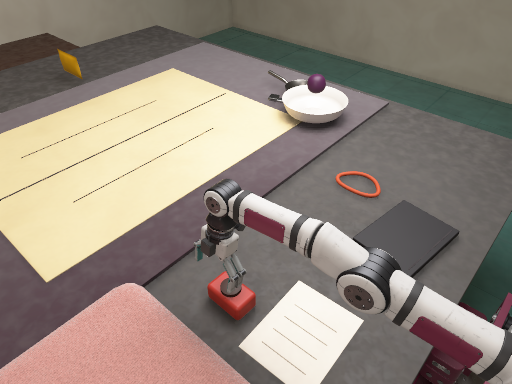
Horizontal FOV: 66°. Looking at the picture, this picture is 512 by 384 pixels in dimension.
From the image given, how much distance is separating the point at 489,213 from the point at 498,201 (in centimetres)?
9.2

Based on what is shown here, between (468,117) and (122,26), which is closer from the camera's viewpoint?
(468,117)

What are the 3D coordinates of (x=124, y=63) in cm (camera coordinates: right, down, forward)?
(-85.6, -83.6, 257.4)

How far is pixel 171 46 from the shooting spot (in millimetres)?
2814

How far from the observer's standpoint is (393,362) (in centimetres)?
101.0

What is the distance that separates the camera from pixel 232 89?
2219 millimetres

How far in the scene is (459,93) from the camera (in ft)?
12.67

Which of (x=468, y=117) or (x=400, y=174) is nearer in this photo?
(x=400, y=174)

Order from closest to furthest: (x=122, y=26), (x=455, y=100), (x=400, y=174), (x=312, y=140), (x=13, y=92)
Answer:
1. (x=400, y=174)
2. (x=312, y=140)
3. (x=13, y=92)
4. (x=455, y=100)
5. (x=122, y=26)

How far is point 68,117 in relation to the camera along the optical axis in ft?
6.46

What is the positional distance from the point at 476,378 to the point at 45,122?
217.0cm

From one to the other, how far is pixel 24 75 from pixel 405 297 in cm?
259.3

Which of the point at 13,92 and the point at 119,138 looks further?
the point at 13,92

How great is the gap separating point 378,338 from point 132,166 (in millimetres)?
1138

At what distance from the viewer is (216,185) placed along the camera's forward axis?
2.813ft

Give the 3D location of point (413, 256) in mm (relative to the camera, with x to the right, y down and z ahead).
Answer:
(500, 205, 1255)

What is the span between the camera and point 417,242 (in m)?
1.30

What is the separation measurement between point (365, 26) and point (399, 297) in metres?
4.19

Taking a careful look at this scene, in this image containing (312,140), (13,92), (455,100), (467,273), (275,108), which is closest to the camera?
(467,273)

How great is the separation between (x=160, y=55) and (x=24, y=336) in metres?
2.09

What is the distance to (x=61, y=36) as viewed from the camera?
12.735 feet

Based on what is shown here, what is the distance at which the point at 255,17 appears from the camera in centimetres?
519.9

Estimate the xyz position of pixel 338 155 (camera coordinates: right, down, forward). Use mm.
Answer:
(362, -160, 1736)
